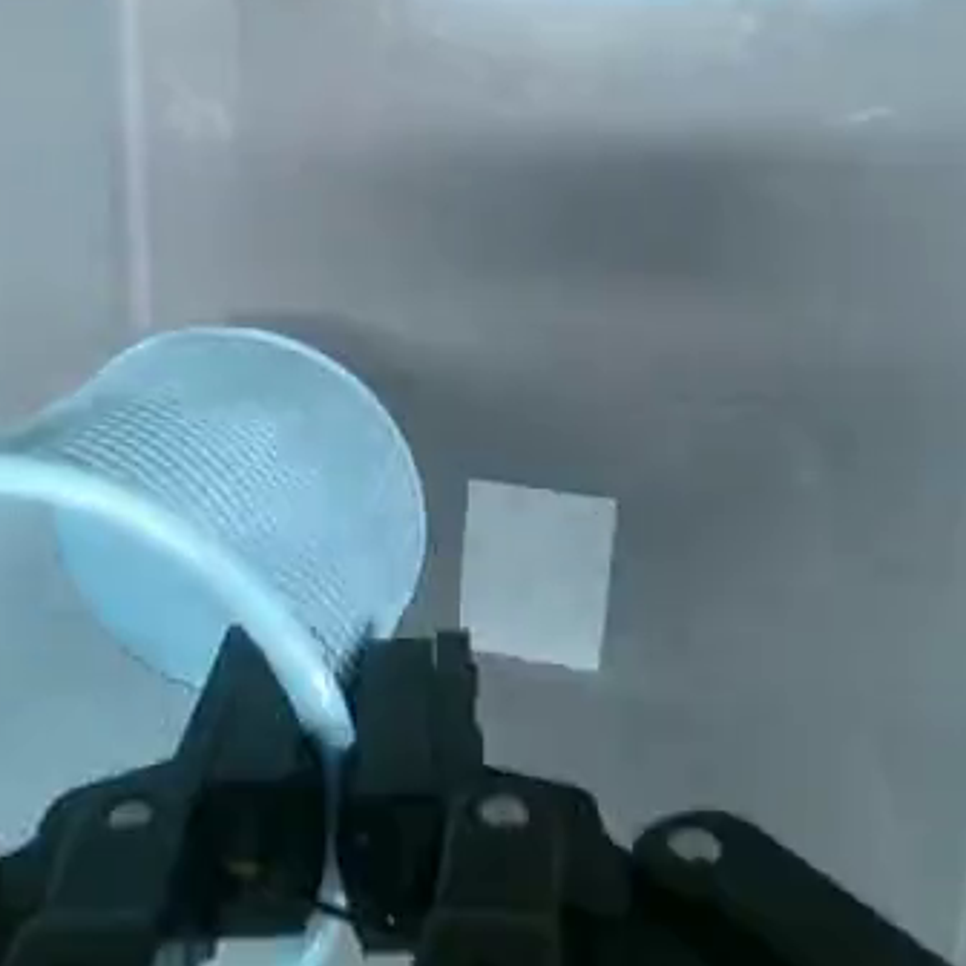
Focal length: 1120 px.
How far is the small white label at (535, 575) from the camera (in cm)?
27.4
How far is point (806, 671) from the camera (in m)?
0.262
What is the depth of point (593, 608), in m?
0.268
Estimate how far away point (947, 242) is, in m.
0.234
